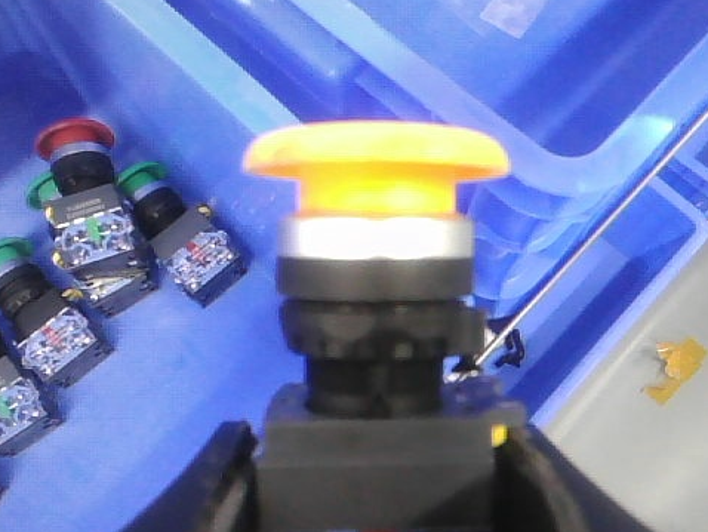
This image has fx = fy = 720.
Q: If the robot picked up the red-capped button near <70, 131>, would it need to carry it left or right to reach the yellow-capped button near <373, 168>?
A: right
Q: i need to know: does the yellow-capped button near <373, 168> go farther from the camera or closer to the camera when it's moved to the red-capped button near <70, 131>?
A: farther
